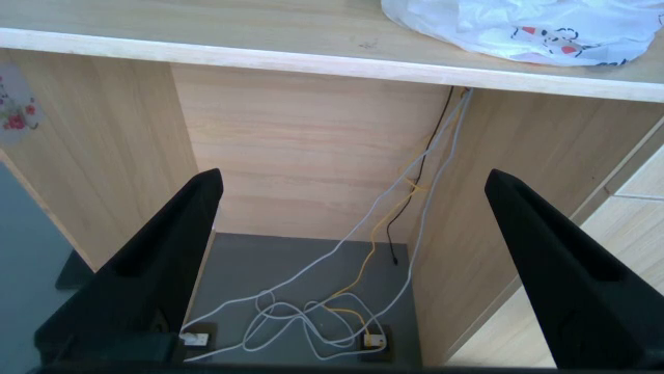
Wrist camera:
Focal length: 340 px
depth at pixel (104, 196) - 63 cm
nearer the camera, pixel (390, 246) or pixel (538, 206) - Pixel (538, 206)
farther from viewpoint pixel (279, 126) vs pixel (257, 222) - Pixel (257, 222)
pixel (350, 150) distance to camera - 103 cm
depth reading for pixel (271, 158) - 106 cm
